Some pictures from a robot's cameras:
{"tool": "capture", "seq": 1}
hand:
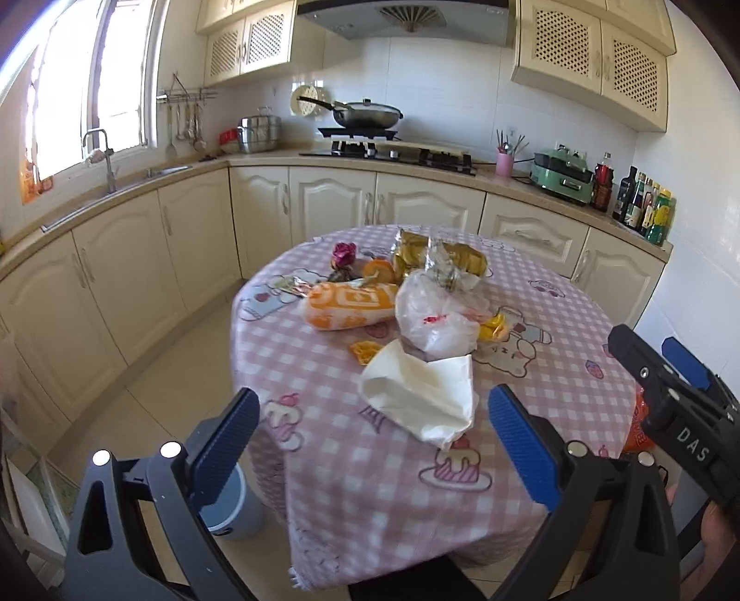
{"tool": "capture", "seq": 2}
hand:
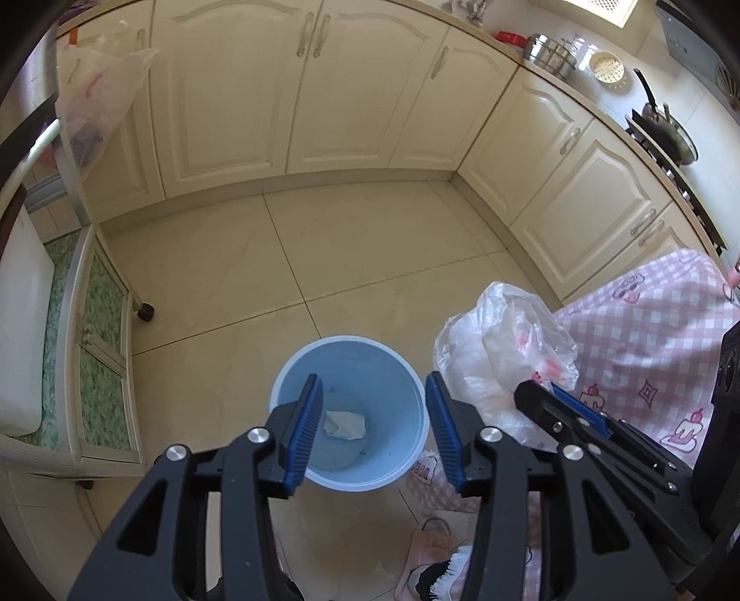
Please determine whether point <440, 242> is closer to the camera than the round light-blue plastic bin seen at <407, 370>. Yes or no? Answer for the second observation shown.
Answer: No
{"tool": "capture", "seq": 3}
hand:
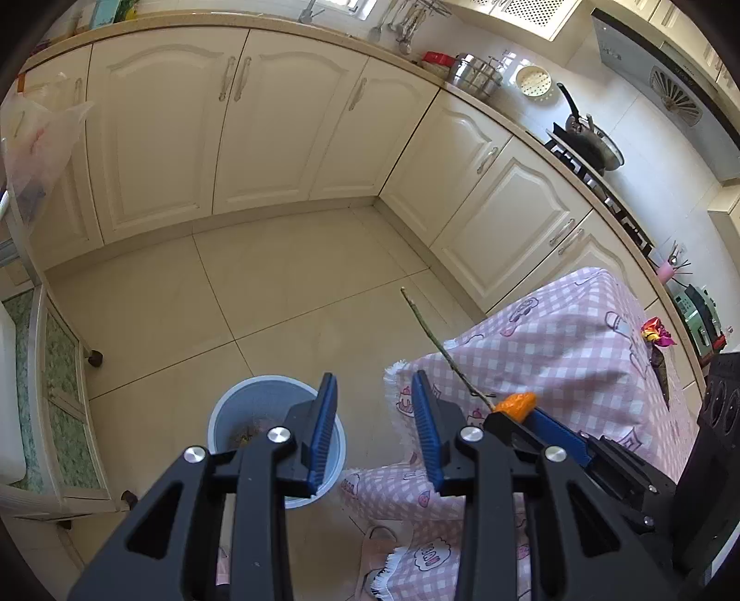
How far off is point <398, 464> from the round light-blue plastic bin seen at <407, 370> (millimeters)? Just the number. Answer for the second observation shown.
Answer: 155
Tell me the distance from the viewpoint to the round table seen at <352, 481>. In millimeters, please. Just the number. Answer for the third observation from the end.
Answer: 175
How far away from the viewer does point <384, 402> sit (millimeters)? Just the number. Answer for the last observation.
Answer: 859
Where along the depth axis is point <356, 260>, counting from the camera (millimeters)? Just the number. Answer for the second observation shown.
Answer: 897
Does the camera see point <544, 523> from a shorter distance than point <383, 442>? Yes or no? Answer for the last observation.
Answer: Yes
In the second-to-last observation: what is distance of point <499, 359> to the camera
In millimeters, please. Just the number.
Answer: 140
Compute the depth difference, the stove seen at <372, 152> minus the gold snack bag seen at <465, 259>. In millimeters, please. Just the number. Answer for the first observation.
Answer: 700
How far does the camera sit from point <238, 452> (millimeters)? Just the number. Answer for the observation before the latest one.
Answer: 64
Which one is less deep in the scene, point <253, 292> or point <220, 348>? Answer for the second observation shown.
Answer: point <220, 348>
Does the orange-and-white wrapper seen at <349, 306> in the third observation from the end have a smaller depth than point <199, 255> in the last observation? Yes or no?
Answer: Yes
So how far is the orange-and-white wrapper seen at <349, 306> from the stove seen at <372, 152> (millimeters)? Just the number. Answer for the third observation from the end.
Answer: 1002
